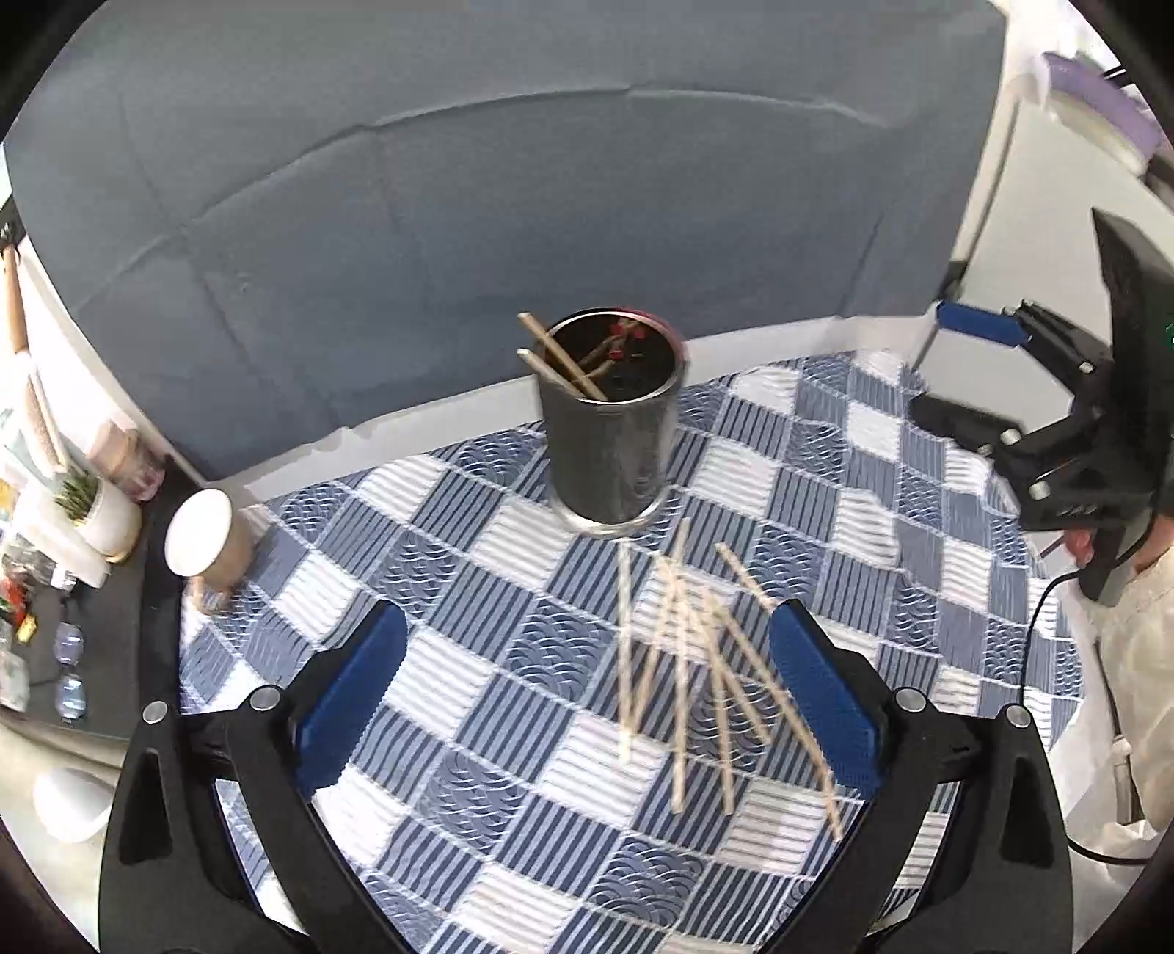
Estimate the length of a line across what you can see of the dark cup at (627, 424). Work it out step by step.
Physical span ≈ 9.2 cm
Edge pixels: (543, 412), (673, 432)
Apparent span = √((673 − 543)² + (432 − 412)²) = 132 px
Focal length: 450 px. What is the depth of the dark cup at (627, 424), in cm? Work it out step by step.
Depth = focal length × physical span / apparent span = 450 × 9.2 / 132 = 31.4 cm
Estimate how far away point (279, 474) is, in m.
0.483
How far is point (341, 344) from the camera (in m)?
0.384
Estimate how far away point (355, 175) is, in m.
0.261
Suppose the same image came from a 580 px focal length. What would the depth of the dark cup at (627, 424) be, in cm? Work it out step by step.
Depth = focal length × physical span / apparent span = 580 × 9.2 / 132 = 40.4 cm
